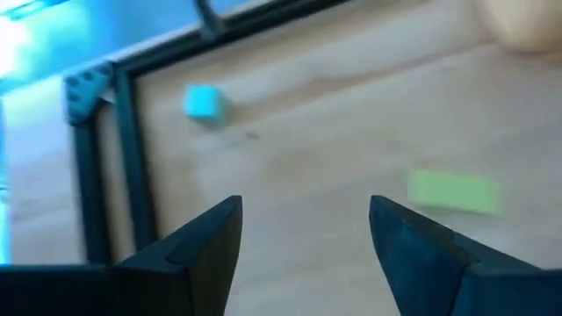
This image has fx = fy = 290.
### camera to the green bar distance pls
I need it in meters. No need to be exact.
0.26 metres

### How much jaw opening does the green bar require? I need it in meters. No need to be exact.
0.03 metres

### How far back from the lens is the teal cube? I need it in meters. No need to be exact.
0.29 metres

